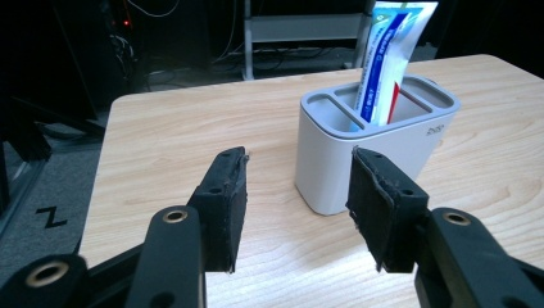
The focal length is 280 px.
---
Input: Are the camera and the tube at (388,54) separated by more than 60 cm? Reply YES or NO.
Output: NO
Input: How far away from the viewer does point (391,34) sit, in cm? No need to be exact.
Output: 25 cm
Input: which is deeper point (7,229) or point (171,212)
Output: Point (7,229)
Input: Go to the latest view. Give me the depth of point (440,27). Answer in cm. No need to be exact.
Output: 225 cm
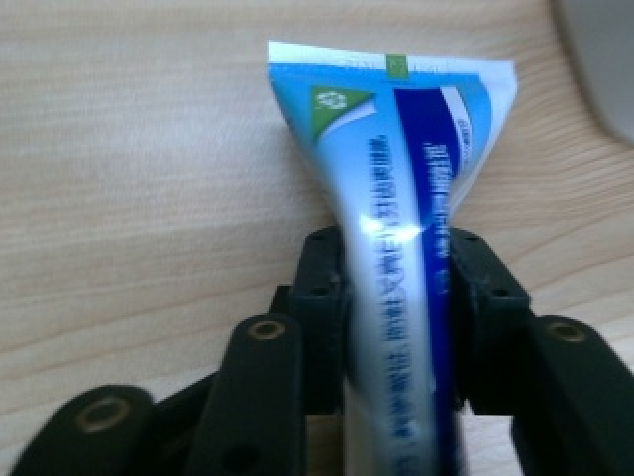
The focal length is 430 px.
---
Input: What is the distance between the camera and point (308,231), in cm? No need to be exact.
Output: 12 cm
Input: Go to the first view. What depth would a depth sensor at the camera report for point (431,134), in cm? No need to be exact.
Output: 27 cm
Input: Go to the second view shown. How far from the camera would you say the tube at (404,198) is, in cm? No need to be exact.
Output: 8 cm
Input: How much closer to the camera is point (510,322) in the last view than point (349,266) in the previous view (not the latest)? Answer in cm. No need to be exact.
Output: 19 cm
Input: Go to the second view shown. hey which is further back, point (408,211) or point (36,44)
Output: Point (36,44)
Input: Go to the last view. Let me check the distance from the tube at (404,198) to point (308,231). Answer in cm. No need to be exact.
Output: 4 cm
